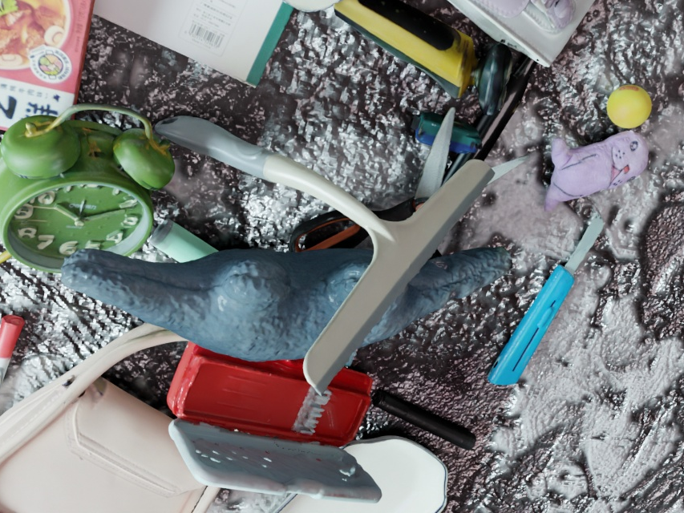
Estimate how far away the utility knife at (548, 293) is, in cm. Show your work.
Edge pixels: (597, 213), (498, 385)
Actual size across the line of sight ≈ 20.6 cm
Size in the image = √((597 - 498)² + (385 - 213)²) = 198 px
Focal length ≈ 740 px
Distance from the camera = focal length × actual size / size in the image = 740 × 20.6 / 198 = 77.0 cm
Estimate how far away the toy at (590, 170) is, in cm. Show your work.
Edge pixels: (552, 174), (647, 163)
Actual size across the line of sight ≈ 9.1 cm
Size in the image = √((647 - 552)² + (174 - 163)²) = 96 px
Distance from the camera = focal length × actual size / size in the image = 740 × 9.1 / 96 = 70.1 cm
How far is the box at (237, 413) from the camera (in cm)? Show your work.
Edge pixels: (167, 398), (358, 425)
Actual size across the line of sight ≈ 16.7 cm
Size in the image = √((358 - 167)² + (425 - 398)²) = 193 px
Distance from the camera = focal length × actual size / size in the image = 740 × 16.7 / 193 = 64.0 cm
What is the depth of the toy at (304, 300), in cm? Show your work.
Edge pixels: (62, 269), (509, 269)
Actual size across the line of sight ≈ 36.0 cm
Size in the image = 509 - 62 = 447 px
Distance from the camera = focal length × actual size / size in the image = 740 × 36.0 / 447 = 59.6 cm
